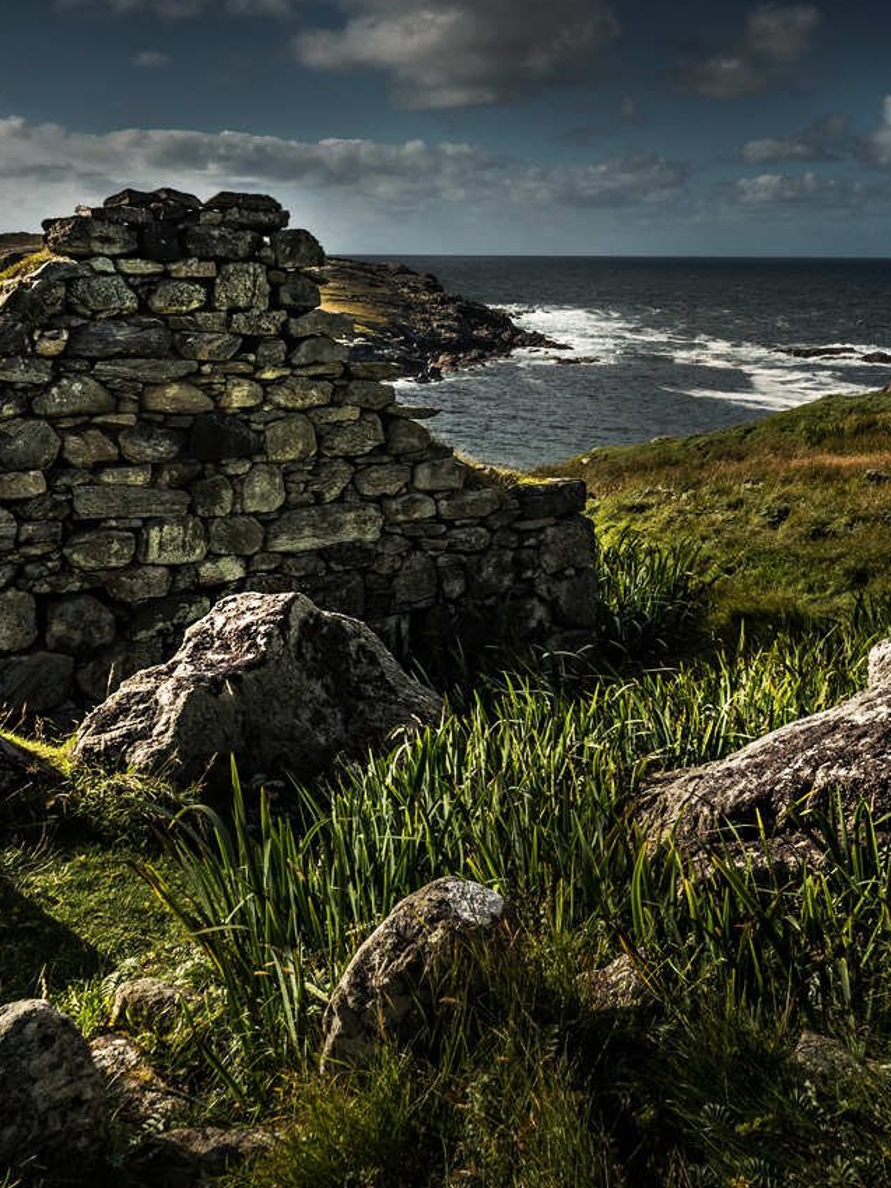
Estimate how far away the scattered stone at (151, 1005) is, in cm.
391.2
